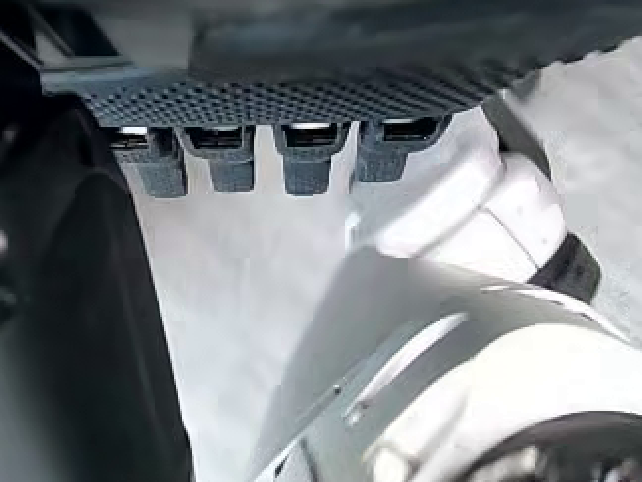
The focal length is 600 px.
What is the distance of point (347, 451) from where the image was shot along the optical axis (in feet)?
0.292

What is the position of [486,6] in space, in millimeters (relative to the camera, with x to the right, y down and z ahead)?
(14, -19, 54)

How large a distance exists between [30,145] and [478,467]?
0.212 ft

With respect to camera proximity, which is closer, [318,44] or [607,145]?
[318,44]

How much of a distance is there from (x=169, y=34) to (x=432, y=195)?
20.3 centimetres

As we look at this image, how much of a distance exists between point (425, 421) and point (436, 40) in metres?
0.051

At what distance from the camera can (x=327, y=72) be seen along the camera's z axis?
0.063 meters

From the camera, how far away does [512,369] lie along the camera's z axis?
89 millimetres

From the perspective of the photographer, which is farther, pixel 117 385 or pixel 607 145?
pixel 607 145

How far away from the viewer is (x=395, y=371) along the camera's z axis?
0.101m

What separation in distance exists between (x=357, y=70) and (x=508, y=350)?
51 millimetres

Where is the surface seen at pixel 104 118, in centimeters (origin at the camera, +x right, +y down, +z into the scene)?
(-3.0, -1.7, 8.3)

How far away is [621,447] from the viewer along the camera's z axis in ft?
0.238

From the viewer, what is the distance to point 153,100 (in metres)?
0.076

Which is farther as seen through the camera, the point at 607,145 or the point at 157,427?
the point at 607,145

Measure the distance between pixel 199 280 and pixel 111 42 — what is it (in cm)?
60.6

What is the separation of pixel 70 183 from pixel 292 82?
1.10 inches

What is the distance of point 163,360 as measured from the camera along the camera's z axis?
0.067 metres

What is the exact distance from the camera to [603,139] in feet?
1.921

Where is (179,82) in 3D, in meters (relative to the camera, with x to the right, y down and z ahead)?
(-0.016, -0.018, 0.068)

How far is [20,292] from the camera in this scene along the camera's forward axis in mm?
43
